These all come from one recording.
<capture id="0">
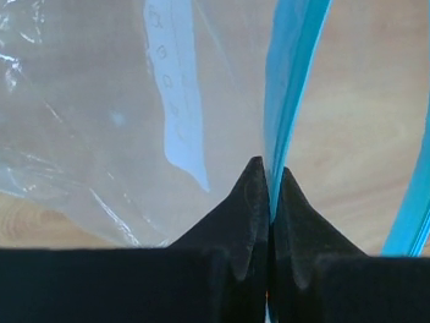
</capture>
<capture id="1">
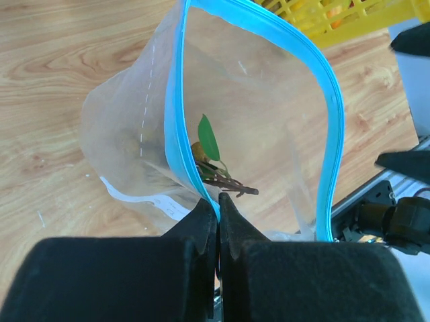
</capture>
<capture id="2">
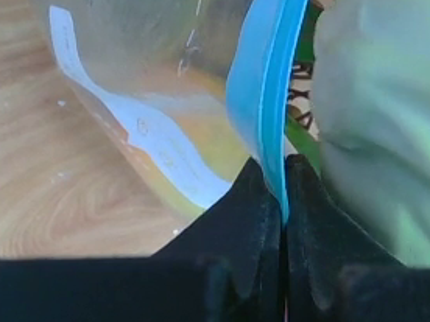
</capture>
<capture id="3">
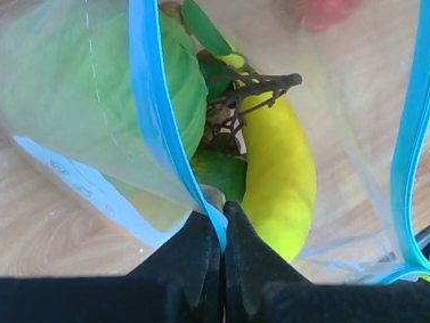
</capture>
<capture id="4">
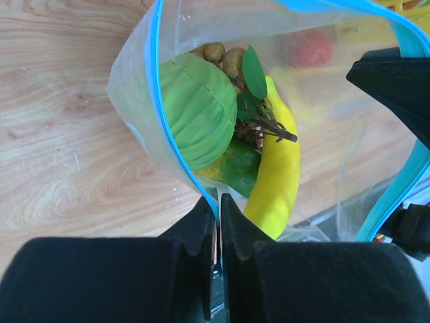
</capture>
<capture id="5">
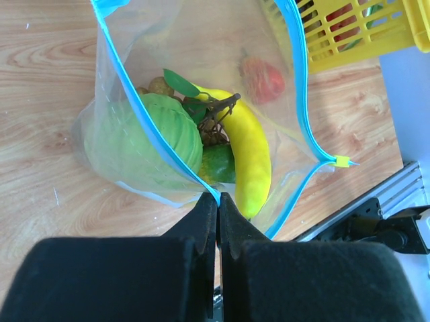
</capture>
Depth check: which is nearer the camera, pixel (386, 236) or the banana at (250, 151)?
the banana at (250, 151)

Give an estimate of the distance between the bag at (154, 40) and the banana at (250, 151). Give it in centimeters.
22.4 centimeters

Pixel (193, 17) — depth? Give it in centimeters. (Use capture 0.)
31.5 centimeters

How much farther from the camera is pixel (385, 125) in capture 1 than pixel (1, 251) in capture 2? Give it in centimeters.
20.1 centimeters

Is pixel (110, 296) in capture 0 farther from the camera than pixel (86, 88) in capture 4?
no

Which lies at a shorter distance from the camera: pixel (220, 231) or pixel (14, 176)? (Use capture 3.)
pixel (220, 231)

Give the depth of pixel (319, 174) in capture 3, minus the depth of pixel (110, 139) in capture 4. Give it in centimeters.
11.8 centimeters

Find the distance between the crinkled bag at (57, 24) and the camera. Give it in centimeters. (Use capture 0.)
29.4 centimeters

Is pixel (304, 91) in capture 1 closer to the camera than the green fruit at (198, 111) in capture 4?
no

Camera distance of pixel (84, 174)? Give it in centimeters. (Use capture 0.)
32.6 centimeters

